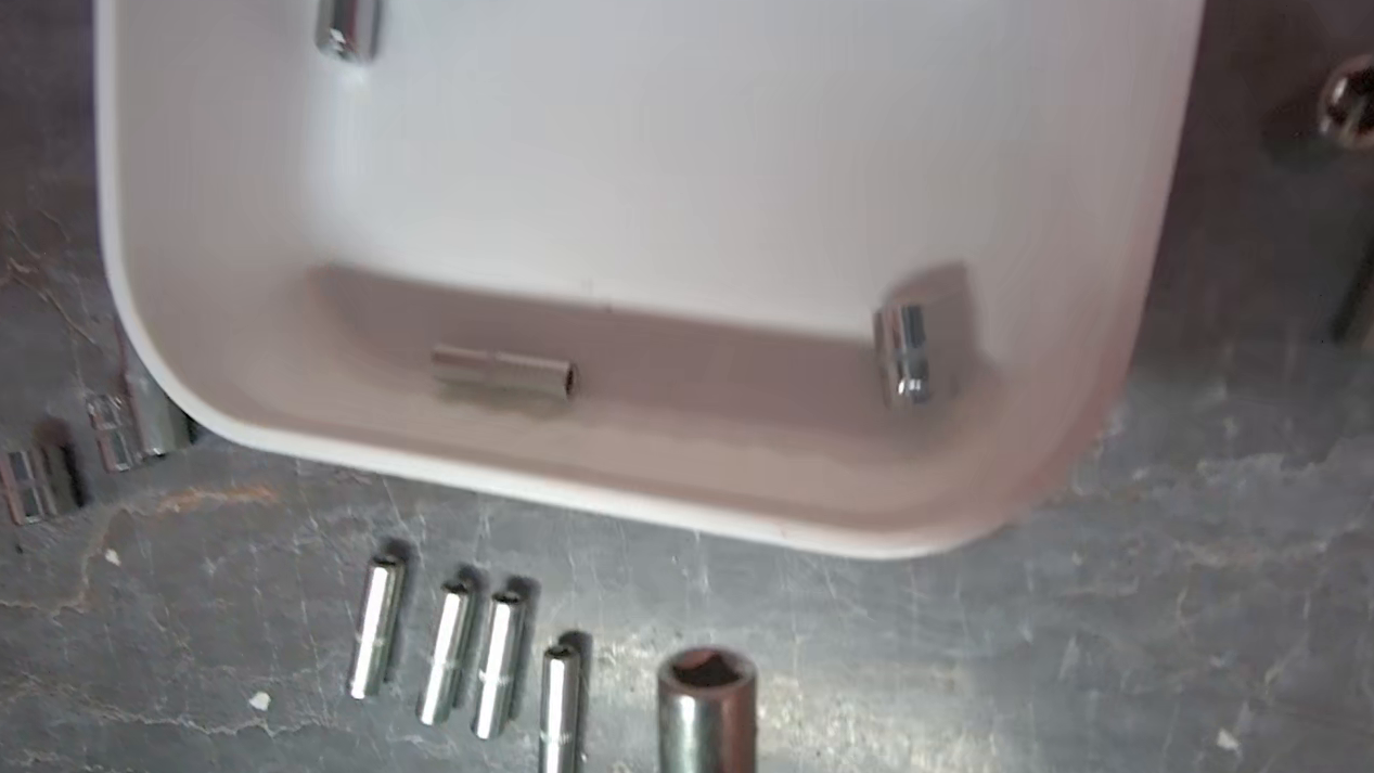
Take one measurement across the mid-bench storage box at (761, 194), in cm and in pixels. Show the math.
Actual size ~ 24.6 cm
Endpoints: (98, 194), (1168, 194)
Size in pixels = 1168 - 98 = 1070 px
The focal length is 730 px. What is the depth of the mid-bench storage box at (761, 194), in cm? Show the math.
Distance from the camera = focal length * actual size / size in pixels = 730 * 24.6 / 1070 = 16.8 cm
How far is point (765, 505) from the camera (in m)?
0.165
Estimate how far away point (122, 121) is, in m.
0.183
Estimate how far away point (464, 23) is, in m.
0.224
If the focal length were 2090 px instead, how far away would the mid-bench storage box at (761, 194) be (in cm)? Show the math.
Distance from the camera = focal length * actual size / size in pixels = 2090 * 24.6 / 1070 = 48.1 cm
